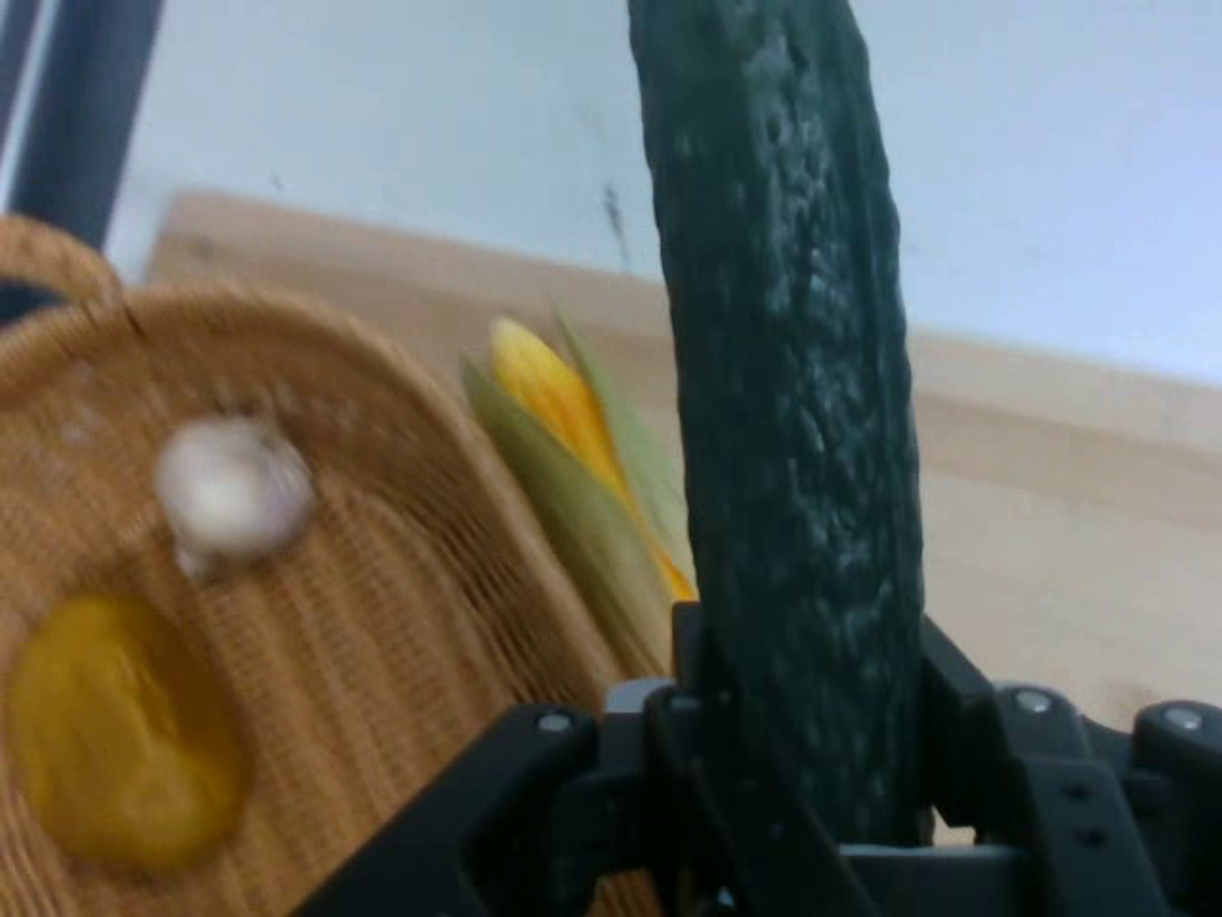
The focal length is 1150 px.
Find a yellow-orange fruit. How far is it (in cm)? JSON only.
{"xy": [121, 734], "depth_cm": 33.5}
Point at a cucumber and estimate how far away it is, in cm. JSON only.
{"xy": [793, 383], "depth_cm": 14.0}
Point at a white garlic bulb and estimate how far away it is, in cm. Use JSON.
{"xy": [235, 488], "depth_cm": 36.6}
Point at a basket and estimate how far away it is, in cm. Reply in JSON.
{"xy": [384, 537], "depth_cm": 38.1}
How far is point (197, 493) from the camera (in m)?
0.363
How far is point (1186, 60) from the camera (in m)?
0.380
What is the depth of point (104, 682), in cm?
33.9
